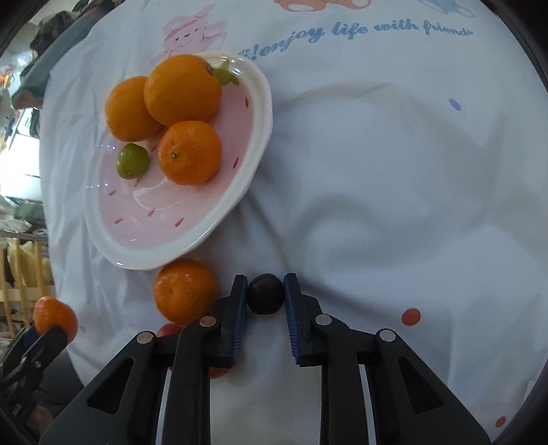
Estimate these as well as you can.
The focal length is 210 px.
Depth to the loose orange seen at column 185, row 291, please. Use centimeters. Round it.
11
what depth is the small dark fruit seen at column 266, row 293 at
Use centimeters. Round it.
11
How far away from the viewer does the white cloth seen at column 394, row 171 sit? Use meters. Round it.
0.10
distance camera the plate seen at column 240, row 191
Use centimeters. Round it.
11
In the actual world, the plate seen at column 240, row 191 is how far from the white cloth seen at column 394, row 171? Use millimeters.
84
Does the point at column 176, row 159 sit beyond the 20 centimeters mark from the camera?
No.
